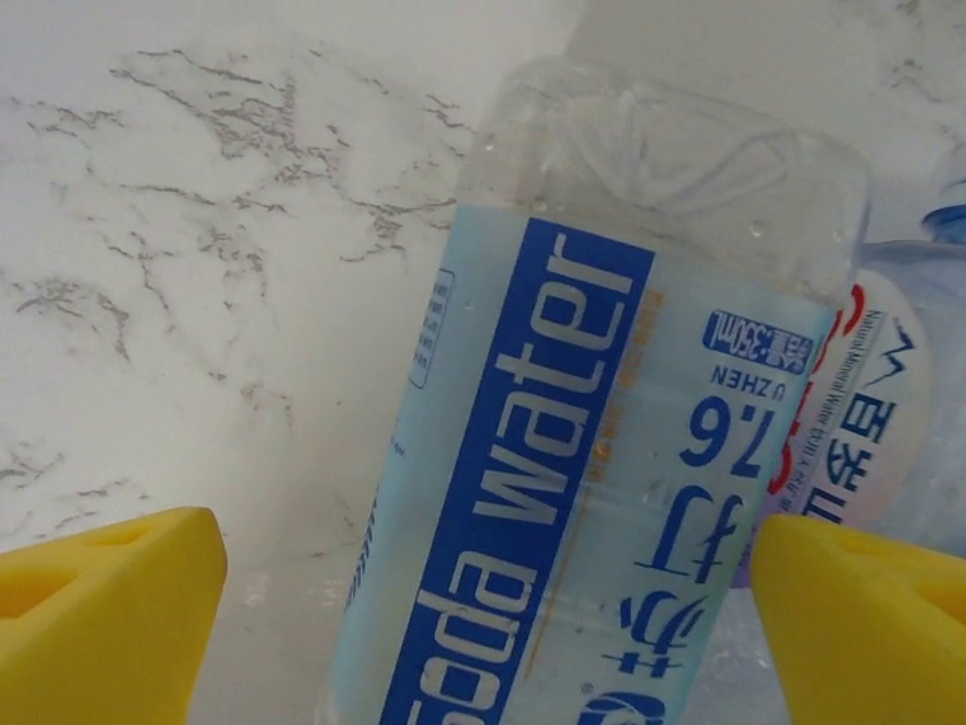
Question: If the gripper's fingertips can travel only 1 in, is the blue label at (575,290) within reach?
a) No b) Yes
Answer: a) No

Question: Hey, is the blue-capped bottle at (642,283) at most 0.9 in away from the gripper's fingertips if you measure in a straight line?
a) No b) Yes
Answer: a) No

